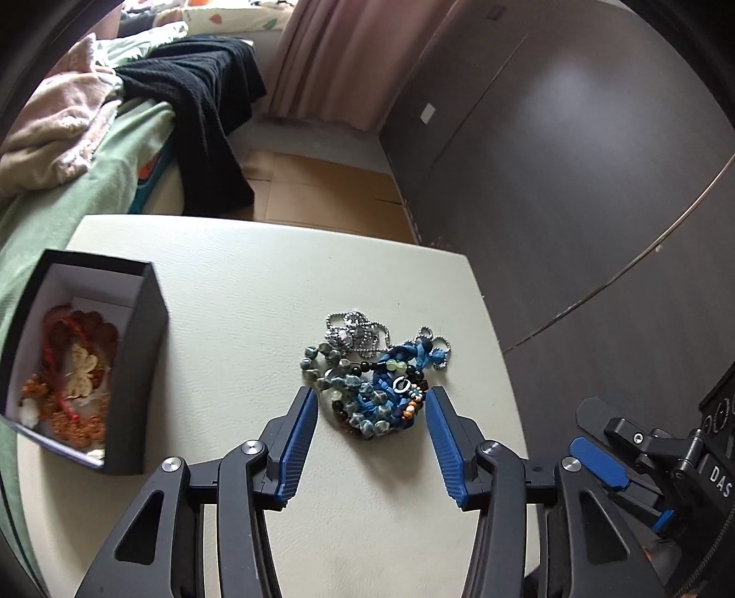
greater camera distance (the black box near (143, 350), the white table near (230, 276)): The white table
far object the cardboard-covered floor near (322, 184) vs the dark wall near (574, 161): The cardboard-covered floor
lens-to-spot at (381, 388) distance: 0.185 m
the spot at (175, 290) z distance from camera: 0.172 m
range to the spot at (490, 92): 0.623 m
